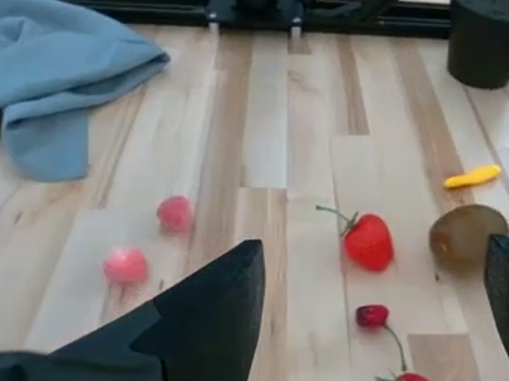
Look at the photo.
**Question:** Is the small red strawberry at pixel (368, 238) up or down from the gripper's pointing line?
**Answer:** down

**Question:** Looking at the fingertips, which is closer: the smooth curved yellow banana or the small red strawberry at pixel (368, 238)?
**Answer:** the small red strawberry

